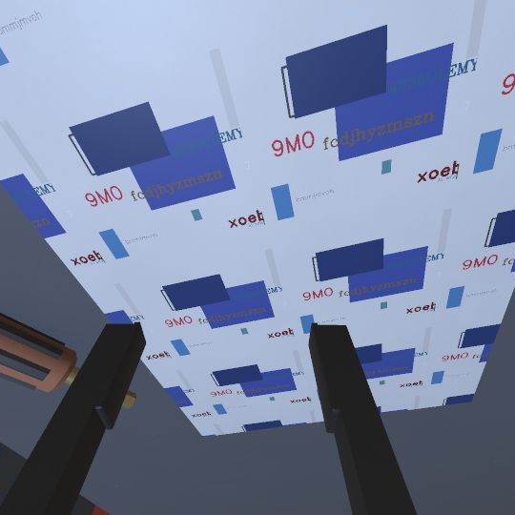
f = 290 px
(1) What's the lateral misalignment of the sheet of paper at (273, 174) relative to the jaws? (in m)
Solution: 0.017 m to the right.
(2) left or right for the screwdriver at (7, 348)
Solution: Left.
(3) What's the spacing between the jaw tips and the spot at pixel (124, 134)? (in m)
Solution: About 0.081 m.
(4) Distance from the end of the fingers to the spot at pixel (60, 68), please. (in m)
Solution: About 0.103 m.
